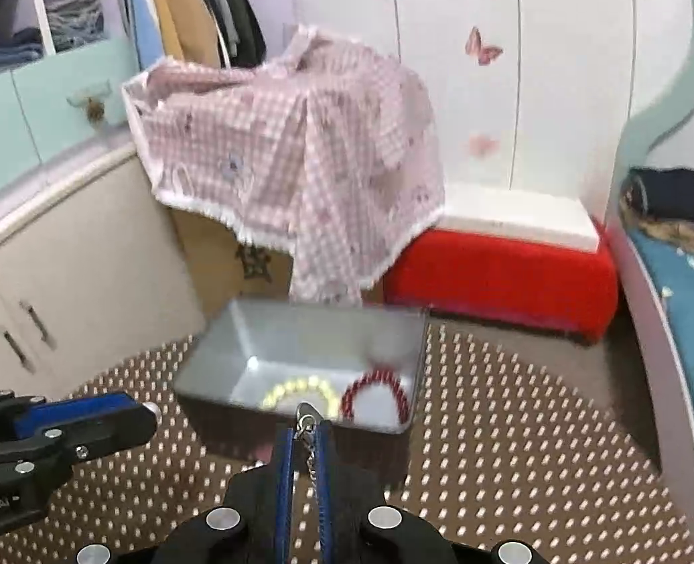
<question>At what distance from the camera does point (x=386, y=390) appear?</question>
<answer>30.0 centimeters</answer>
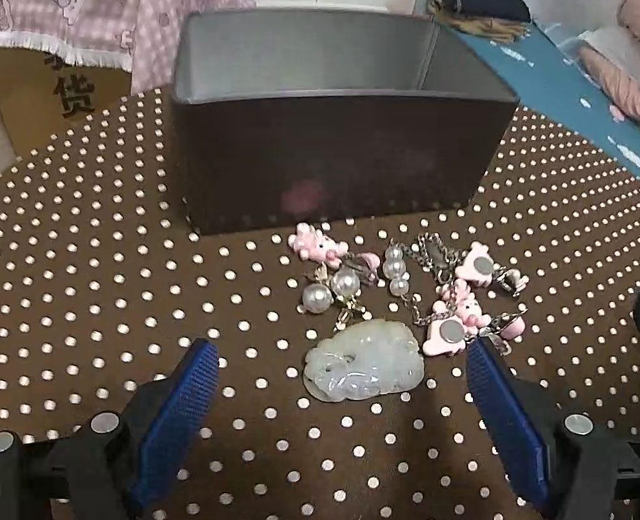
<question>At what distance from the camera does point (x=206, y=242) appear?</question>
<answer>17.1 centimeters</answer>
